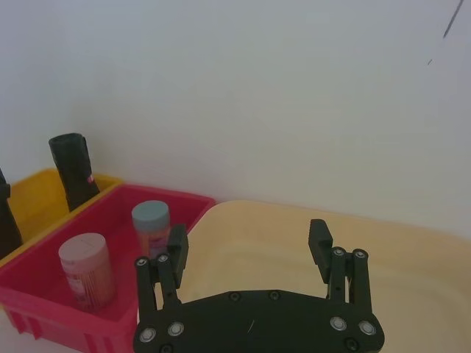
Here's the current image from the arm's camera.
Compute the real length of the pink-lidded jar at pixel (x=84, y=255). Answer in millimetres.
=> 90mm
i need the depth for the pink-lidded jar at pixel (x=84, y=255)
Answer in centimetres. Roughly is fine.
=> 32cm
